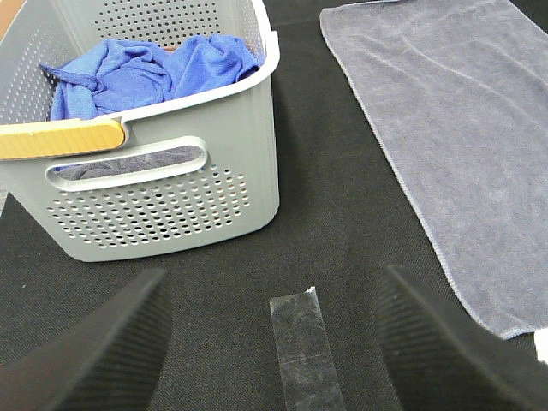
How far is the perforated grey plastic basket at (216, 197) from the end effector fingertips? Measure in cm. I'd put it at 26.4 cm.
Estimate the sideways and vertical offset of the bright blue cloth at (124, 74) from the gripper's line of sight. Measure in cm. 16.7 cm to the left and 1.8 cm up, roughly.
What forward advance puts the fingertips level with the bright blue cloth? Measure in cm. 41.3 cm in the pointing direction.
